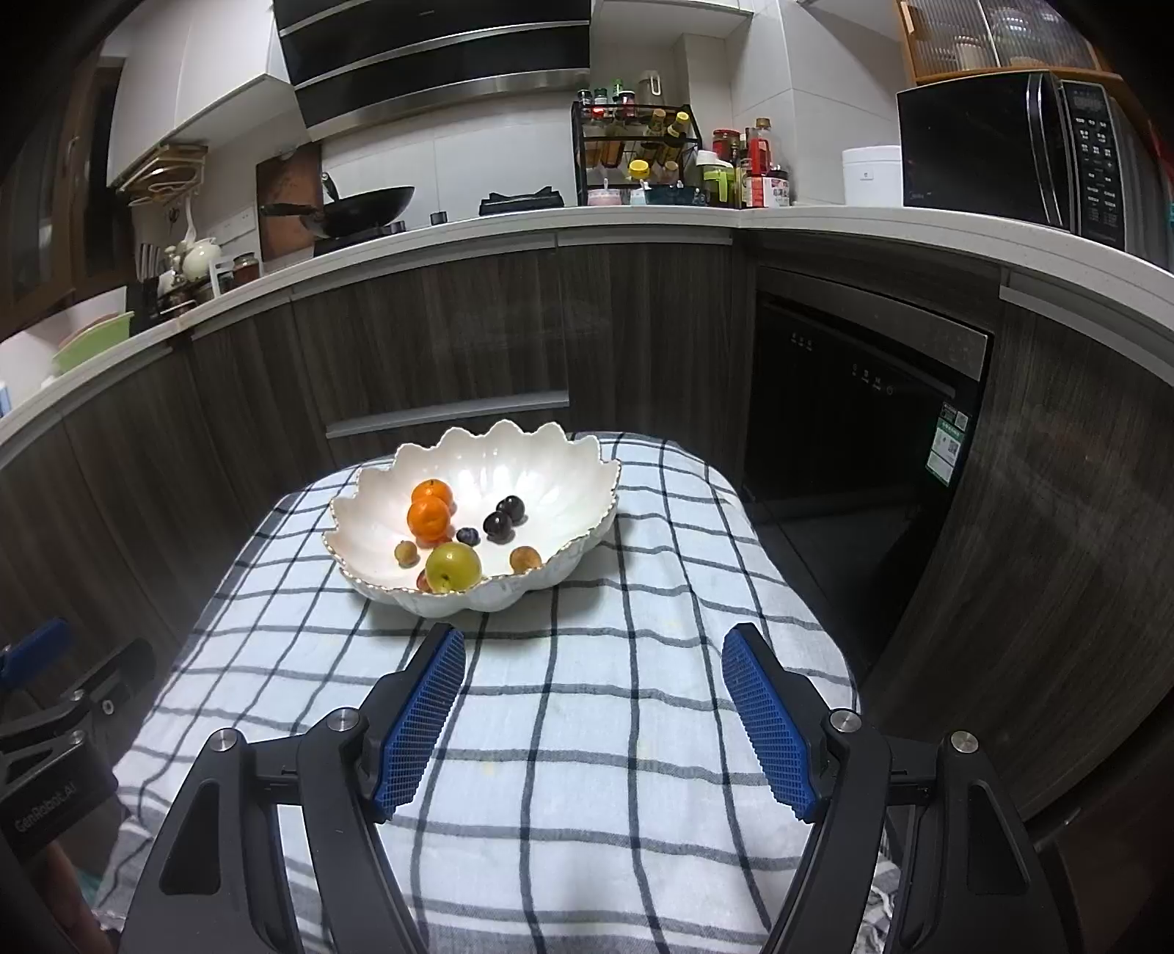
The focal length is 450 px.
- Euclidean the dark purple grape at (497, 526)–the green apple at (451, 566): 8.4 centimetres.
